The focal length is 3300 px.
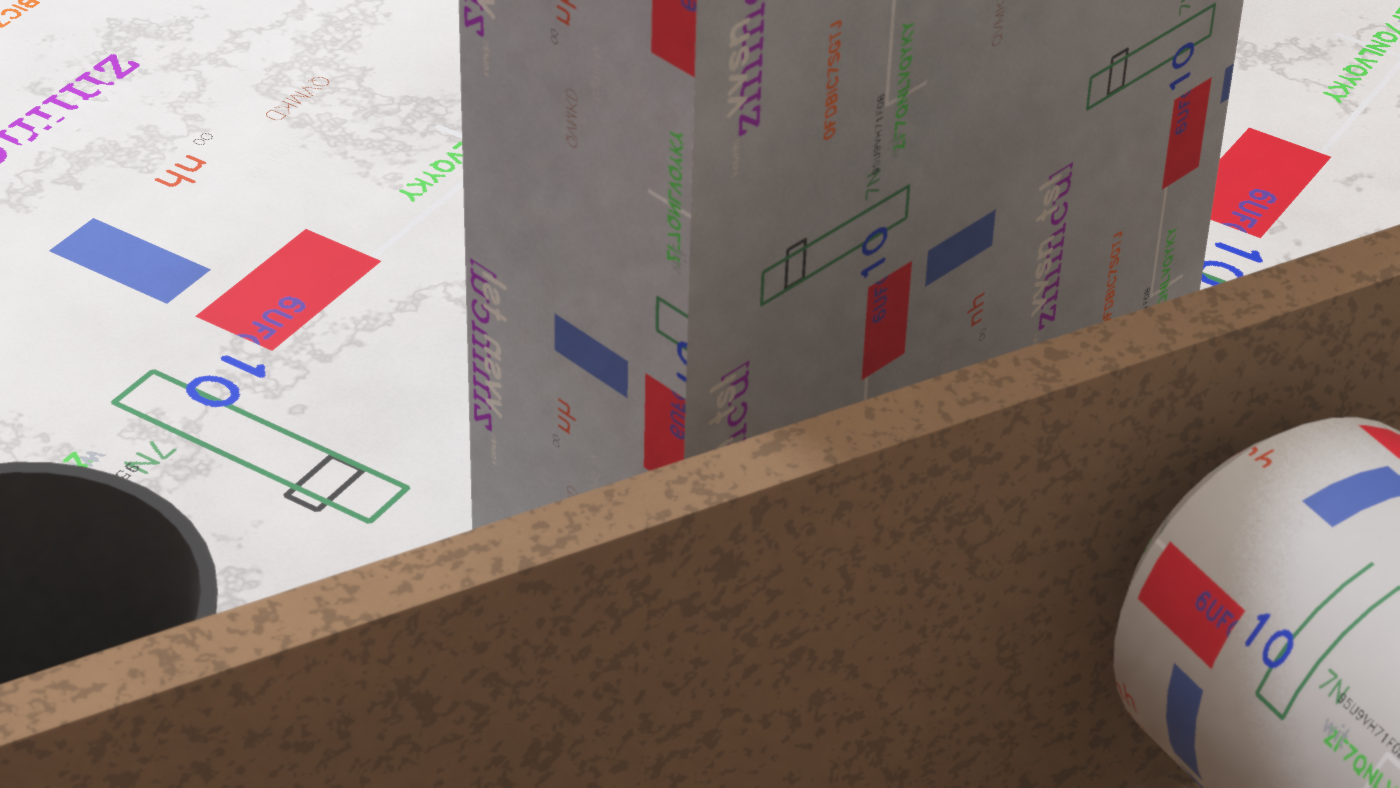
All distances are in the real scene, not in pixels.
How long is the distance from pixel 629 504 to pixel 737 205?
7.6 centimetres

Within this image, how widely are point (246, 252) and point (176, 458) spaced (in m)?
0.079

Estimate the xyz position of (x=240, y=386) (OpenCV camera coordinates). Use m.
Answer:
(-0.108, -0.002, 0.778)

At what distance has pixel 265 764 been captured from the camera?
550 mm

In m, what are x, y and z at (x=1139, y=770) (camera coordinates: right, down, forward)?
(0.090, 0.077, 0.677)

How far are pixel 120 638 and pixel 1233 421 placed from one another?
21.4cm

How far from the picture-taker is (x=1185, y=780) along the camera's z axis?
26.84 inches

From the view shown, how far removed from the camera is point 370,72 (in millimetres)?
882

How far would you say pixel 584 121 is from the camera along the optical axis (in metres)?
0.618

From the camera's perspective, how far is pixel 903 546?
59.8 centimetres

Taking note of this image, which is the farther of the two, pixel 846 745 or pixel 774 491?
pixel 846 745

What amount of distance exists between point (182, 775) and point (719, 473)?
0.347ft

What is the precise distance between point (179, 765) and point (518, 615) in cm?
6.2

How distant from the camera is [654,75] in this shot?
0.596 meters

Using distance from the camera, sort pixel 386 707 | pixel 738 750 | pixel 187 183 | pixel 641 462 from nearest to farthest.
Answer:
pixel 386 707 → pixel 738 750 → pixel 641 462 → pixel 187 183

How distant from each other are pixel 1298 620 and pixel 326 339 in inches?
11.68

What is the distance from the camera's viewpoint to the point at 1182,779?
0.682 metres

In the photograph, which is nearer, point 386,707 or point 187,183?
point 386,707

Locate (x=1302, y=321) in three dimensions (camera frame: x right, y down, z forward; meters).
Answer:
(0.113, -0.014, 0.617)

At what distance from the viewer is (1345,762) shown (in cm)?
56.0

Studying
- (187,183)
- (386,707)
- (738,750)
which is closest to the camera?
(386,707)

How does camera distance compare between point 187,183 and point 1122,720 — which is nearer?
point 1122,720

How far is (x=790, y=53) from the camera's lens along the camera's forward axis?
606mm
